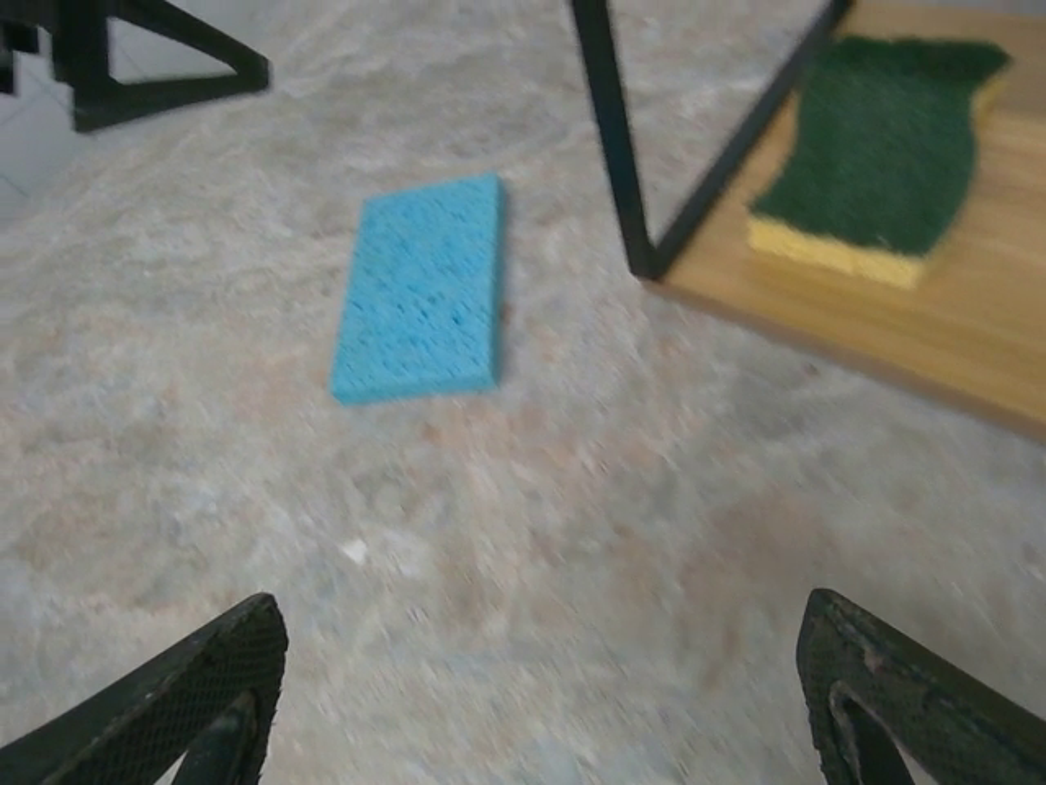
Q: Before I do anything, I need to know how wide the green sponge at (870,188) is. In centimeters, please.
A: 6.7 centimeters.
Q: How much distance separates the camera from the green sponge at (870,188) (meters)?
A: 0.227 meters.
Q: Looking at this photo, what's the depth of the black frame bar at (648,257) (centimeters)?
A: 24.8 centimeters.
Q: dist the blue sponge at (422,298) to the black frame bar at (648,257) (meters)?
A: 0.104 meters.
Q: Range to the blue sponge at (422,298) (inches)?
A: 11.5 inches.
